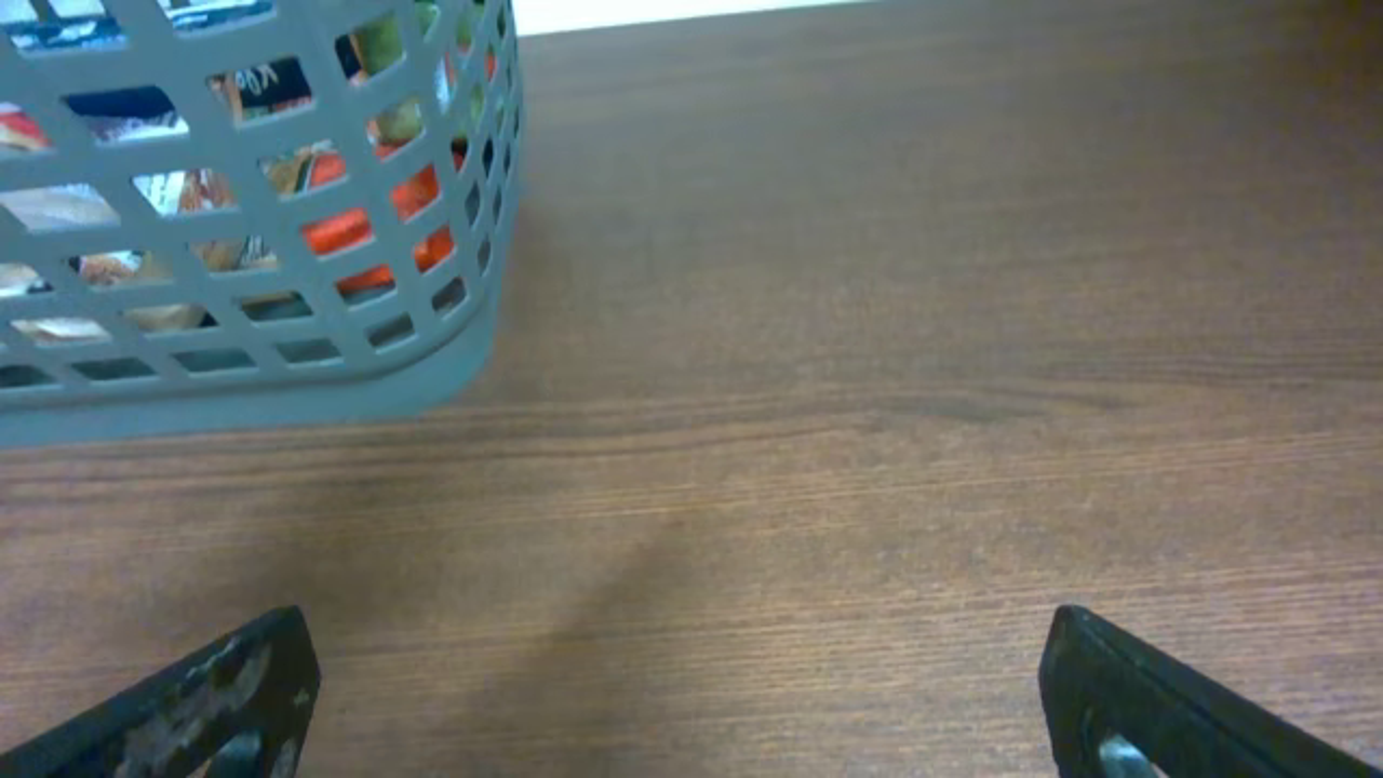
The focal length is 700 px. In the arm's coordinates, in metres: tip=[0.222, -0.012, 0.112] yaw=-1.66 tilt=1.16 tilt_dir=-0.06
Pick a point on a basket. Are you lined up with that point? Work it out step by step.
Basket: at (256, 236)
Going straight down, the gripper lands: below the image
Offset right in the image ~ -0.130 m
Offset up in the image ~ 0.134 m
Image right, in the arm's axes = (cos(yaw), sin(yaw)) = (cos(-1.66), sin(-1.66)) = (-0.089, -0.996)
Image up, in the arm's axes = (-sin(yaw), cos(yaw)) = (0.996, -0.089)
Move = offset right * image right + offset up * image up = -0.130 * (-0.089, -0.996) + 0.134 * (0.996, -0.089) = (0.145, 0.118) m
Target = tip + move = (0.222, -0.012) + (0.145, 0.118) = (0.367, 0.106) m
Length of the move = sqrt(0.145**2 + 0.118**2) = 0.187 m
Lined up (within 0.02 m)? 0.187 >= 0.02, so no
